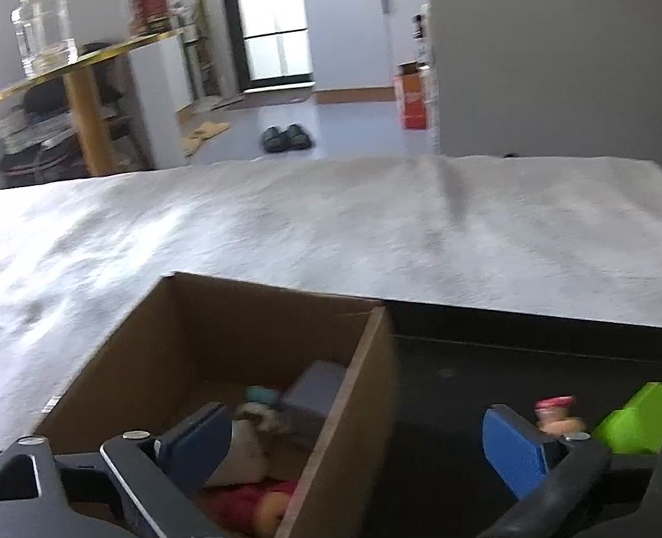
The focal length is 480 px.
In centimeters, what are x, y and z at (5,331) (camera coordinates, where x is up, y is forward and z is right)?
(-6.3, 44.3, -35.8)

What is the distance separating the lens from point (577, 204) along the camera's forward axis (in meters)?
0.49

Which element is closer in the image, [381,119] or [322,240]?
[322,240]

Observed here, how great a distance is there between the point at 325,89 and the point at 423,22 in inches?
43.90

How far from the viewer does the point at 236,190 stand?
26.10 inches

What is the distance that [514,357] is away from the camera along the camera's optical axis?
1.041ft

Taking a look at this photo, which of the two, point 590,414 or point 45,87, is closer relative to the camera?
point 590,414

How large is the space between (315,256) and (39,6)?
794 millimetres

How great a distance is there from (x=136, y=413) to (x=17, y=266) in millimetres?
462

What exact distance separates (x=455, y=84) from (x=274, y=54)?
1942 mm

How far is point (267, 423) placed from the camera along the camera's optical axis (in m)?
0.27

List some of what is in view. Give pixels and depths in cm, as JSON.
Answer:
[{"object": "green block", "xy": [648, 428], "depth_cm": 19.8}, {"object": "black tray", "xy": [538, 321], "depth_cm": 30.7}]

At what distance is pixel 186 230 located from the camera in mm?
580

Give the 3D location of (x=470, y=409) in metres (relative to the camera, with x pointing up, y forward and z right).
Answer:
(-0.088, 0.288, 0.087)

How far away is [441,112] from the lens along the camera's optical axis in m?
1.43

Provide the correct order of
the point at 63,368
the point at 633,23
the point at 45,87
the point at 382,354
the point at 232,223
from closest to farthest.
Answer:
the point at 382,354, the point at 63,368, the point at 232,223, the point at 633,23, the point at 45,87

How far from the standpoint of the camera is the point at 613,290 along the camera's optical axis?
0.37 meters

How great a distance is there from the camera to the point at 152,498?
0.222 ft
